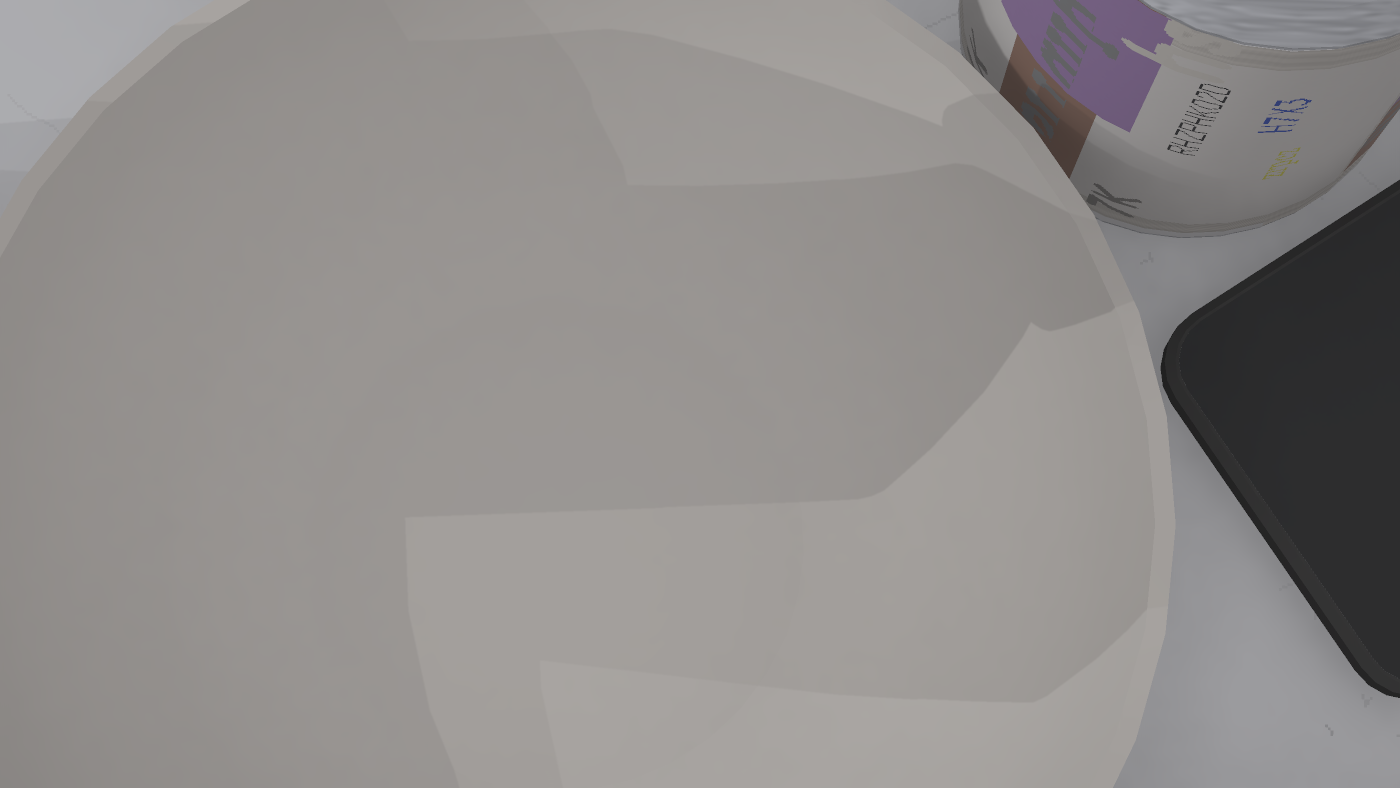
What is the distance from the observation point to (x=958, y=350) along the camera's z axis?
0.491 metres

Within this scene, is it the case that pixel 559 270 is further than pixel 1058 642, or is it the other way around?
pixel 559 270

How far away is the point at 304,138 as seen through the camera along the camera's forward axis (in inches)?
19.48

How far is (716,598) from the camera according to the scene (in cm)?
49.8

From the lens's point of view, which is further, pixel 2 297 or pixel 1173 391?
pixel 1173 391

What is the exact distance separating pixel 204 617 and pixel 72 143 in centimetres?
7.8

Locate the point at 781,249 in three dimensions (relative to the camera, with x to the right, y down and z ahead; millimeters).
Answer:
(13, -23, 503)

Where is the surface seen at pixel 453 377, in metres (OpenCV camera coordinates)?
(-0.040, -0.003, 0.505)

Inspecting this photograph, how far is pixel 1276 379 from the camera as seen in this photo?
0.500 metres

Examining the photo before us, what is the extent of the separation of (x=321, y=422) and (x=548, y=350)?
0.038 meters

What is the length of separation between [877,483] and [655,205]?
0.057 metres

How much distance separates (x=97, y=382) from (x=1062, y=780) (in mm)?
160

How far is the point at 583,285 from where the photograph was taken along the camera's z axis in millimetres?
507

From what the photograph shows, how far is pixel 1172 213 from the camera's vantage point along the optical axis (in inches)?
19.45

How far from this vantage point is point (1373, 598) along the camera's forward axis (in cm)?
49.3

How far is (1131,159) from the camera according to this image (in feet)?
1.548

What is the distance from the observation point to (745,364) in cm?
50.5

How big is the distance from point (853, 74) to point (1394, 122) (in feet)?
0.315

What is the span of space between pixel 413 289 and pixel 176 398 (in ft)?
0.138

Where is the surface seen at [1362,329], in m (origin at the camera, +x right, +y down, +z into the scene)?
(0.106, -0.010, 0.501)
